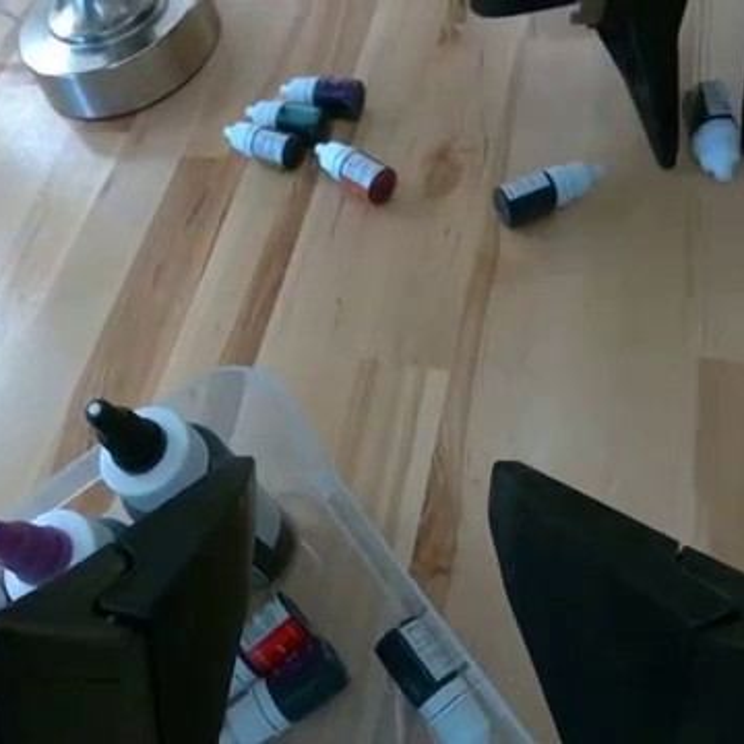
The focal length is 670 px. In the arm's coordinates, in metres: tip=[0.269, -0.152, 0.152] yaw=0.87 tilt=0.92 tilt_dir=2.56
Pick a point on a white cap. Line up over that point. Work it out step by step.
White cap: pixel (453, 714)
Where the gripper would land: (421, 645)
Offset right in the image ~ 0.008 m
Offset up in the image ~ -0.021 m
Image right, in the arm's axes = (cos(yaw), sin(yaw)) = (cos(0.87), sin(0.87)) = (0.645, 0.764)
Image up, in the arm's axes = (-sin(yaw), cos(yaw)) = (-0.764, 0.645)
Move = offset right * image right + offset up * image up = 0.008 * (0.645, 0.764) + (-0.021) * (-0.764, 0.645) = (0.021, -0.007) m
New position = tip + move = (0.269, -0.152) + (0.021, -0.007) = (0.290, -0.159) m
Distance to move = sqrt(0.021**2 + (-0.007)**2) = 0.022 m
Lined up before moving (within 0.02 m)? 0.022 >= 0.02, so no
